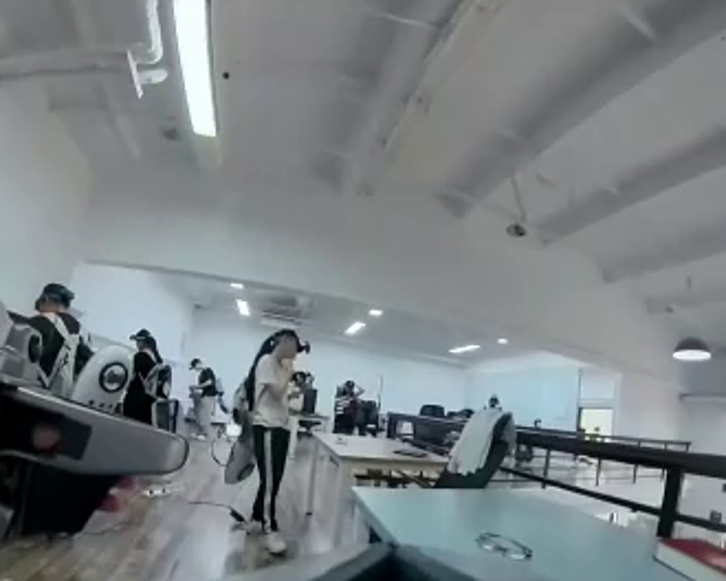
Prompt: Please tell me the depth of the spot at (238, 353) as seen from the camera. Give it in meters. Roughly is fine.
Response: It's about 5.78 m away.

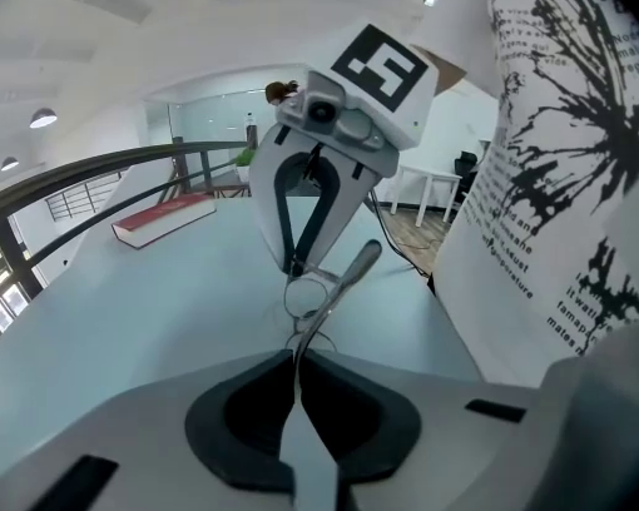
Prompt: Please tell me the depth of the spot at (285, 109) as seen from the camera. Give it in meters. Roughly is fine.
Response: It's about 0.11 m away.

